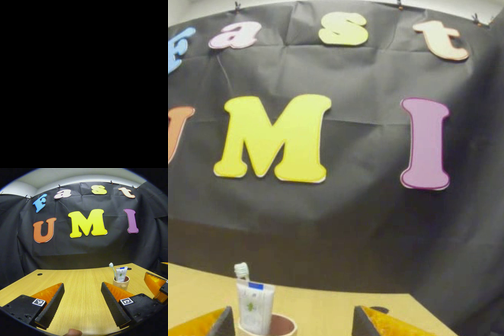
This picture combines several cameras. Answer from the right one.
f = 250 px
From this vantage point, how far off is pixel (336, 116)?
roughly 28.6 in

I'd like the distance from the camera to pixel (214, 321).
roughly 3.8 in

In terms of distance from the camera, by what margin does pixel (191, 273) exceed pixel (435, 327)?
roughly 7.3 in

